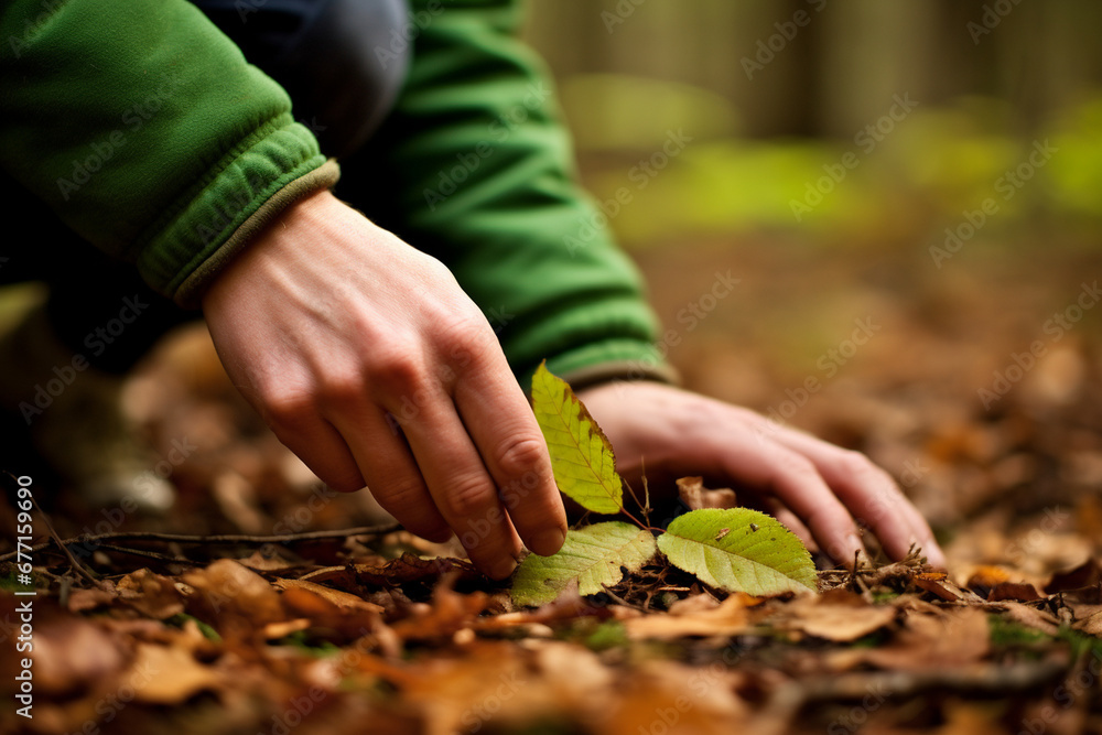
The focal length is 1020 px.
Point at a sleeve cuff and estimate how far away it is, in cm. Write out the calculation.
Location: (254, 227)
Opposite edges: (176, 300), (335, 161)
Apparent size = sqrt((335 - 176)^2 + (300 - 161)^2) = 211 px
Real size: about 8.1 cm
Distance = focal length * real size / apparent size = 1020 * 8.1 / 211 = 39.2 cm
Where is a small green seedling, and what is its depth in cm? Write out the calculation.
Location: (636, 543)
Opposite edges: (554, 477), (812, 590)
Apparent size = sqrt((812 - 554)^2 + (590 - 477)^2) = 282 px
Real size: about 11.5 cm
Distance = focal length * real size / apparent size = 1020 * 11.5 / 282 = 41.6 cm
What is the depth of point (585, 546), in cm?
42.8
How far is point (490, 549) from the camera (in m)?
0.401
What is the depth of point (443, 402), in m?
0.381
